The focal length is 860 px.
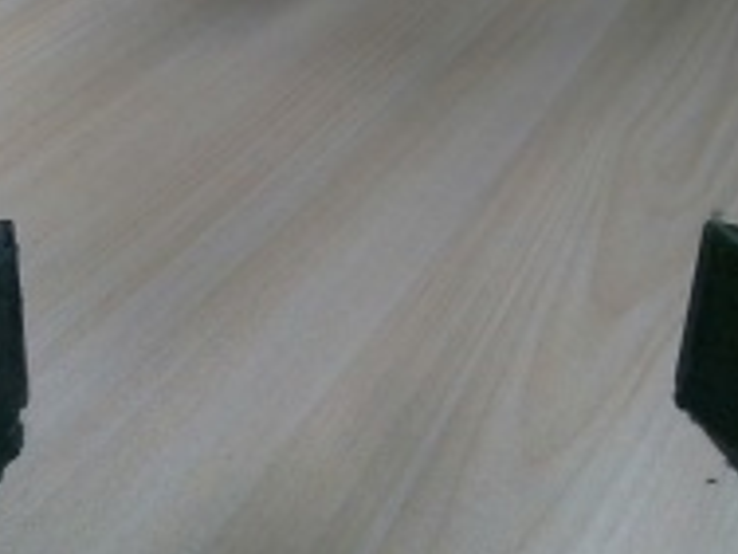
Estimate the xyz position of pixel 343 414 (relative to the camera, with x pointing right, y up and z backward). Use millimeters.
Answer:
(-5, -26, -164)

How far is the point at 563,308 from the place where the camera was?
19.3 centimetres

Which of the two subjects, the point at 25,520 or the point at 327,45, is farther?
the point at 327,45

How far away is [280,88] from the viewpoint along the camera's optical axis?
0.209 m

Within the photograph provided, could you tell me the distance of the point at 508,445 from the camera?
6.71 inches

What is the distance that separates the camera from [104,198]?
0.177 metres

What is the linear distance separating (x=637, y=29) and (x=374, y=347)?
0.149 m

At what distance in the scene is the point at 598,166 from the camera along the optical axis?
0.223m

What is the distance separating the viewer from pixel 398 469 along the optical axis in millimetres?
161

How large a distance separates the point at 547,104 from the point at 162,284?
0.119m

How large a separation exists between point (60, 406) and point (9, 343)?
0.064 m

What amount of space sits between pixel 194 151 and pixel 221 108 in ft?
0.053

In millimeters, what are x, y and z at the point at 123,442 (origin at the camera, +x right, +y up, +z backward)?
(-43, -29, -149)

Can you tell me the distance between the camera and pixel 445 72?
22.9 cm

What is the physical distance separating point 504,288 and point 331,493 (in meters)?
0.063

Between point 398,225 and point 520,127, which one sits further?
point 520,127

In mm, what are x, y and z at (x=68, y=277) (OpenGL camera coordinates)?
(-59, 0, -164)

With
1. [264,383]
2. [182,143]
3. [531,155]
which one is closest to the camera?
[264,383]

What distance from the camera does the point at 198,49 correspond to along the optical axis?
21.0cm

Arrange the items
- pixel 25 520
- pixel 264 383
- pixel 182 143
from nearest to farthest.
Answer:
pixel 25 520, pixel 264 383, pixel 182 143

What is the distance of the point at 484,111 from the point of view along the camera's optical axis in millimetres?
224

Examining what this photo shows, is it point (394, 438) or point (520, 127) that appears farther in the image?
point (520, 127)
